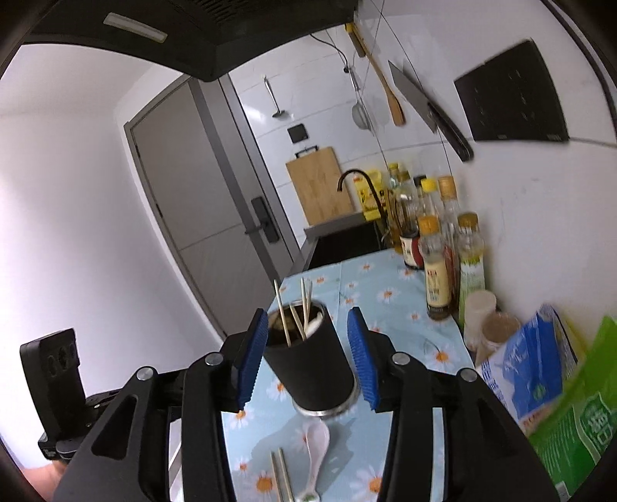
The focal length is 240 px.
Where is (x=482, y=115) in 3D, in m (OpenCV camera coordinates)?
(0.212, -0.169, 0.184)

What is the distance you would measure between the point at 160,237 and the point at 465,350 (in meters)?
1.835

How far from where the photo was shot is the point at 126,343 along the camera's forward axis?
105.0 cm

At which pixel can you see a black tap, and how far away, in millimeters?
(371, 185), 1022 millimeters

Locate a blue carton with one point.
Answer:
(520, 370)

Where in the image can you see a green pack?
(570, 424)

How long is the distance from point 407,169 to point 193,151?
1.234 m

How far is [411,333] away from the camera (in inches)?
15.93

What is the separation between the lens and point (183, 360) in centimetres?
143.9

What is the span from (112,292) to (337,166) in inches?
58.70

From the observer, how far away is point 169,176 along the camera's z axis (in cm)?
134.3

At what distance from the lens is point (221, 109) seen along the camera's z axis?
1.127 m

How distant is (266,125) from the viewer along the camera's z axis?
44.37 inches

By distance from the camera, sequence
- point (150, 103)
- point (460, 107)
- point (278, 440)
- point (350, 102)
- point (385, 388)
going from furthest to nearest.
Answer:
1. point (150, 103)
2. point (350, 102)
3. point (278, 440)
4. point (460, 107)
5. point (385, 388)

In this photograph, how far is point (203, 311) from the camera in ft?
5.670

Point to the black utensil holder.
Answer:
(308, 366)

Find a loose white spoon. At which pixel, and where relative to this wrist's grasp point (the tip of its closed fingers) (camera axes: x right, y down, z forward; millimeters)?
(317,455), offset (16, 241, 115)

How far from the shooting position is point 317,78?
978mm

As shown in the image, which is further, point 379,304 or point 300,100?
point 300,100

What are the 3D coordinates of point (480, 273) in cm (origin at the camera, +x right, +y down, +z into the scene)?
(27.2, 2.6, 29.6)

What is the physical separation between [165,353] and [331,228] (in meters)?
1.364
